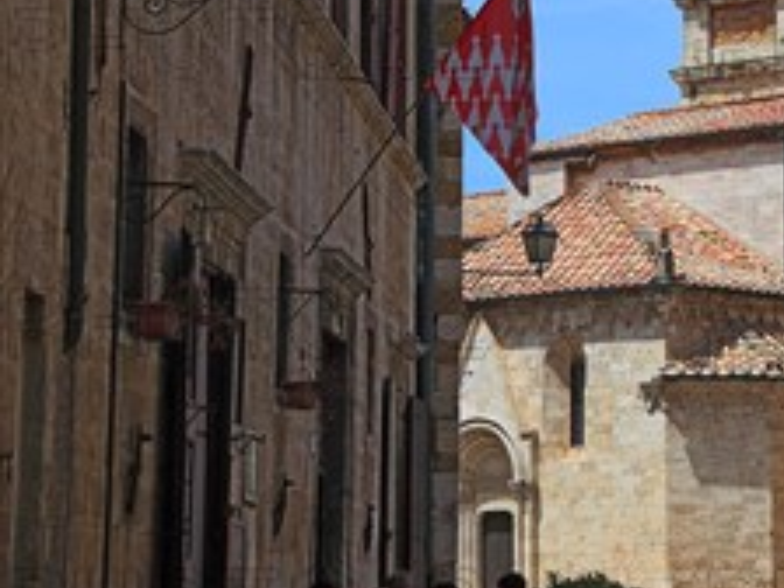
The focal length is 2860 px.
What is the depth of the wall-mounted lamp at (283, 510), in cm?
1745.3
